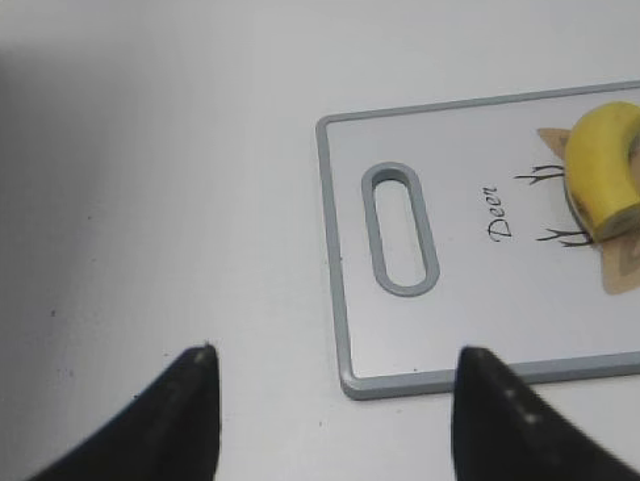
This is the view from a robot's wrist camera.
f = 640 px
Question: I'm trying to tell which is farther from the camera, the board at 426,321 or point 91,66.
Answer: point 91,66

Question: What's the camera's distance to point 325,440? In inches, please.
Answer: approx. 13.1 in

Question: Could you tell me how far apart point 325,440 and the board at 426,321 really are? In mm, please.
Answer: approx. 86 mm

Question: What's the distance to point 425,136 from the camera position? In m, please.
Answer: approx. 0.453 m

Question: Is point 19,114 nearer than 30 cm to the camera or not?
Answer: no

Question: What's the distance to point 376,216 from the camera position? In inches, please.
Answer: approx. 16.3 in

